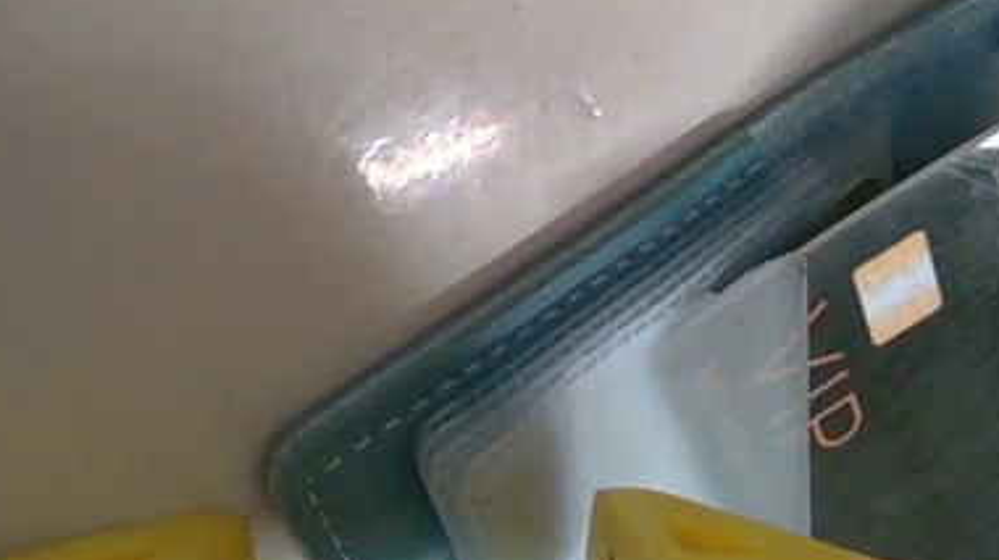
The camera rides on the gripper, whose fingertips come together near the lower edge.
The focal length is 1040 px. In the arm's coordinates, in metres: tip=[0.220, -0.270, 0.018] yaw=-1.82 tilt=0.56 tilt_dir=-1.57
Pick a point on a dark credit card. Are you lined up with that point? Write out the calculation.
Dark credit card: at (979, 343)
Spot straight below the gripper: (397, 532)
Offset right in the image ≈ 0.064 m
Offset up in the image ≈ 0.008 m
Image right, in the arm's axes = (cos(yaw), sin(yaw)) = (cos(-1.82), sin(-1.82)) = (-0.247, -0.969)
Image up, in the arm's axes = (-sin(yaw), cos(yaw)) = (0.969, -0.247)
Move = offset right × image right + offset up × image up = 0.064 × (-0.247, -0.969) + 0.008 × (0.969, -0.247) = (-0.008, -0.064) m
Target = tip + move = (0.220, -0.270) + (-0.008, -0.064) = (0.212, -0.334) m
Distance to move = √((-0.008)² + (-0.064)²) = 0.064 m
Lined up (within 0.02 m)? 0.064 ≥ 0.02, so no
